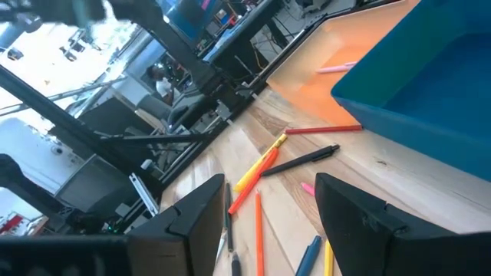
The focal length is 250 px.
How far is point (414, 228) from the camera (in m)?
0.060
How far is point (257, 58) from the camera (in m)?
1.213
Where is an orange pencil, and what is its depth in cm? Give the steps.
Location: (270, 158)
Edges: (228, 213), (278, 149)
Size in pixels = √((278 − 228)² + (213 − 149)²) = 81 px
True size ≈ 13.9 cm
Distance = focal length × true size / size in pixels = 250 × 13.9 / 81 = 42.9 cm
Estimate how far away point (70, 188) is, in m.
1.668
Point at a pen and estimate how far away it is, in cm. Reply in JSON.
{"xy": [324, 152], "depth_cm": 34.5}
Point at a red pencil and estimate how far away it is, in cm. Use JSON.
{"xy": [348, 127], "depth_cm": 34.8}
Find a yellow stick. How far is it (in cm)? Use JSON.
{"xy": [244, 180], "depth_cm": 44.9}
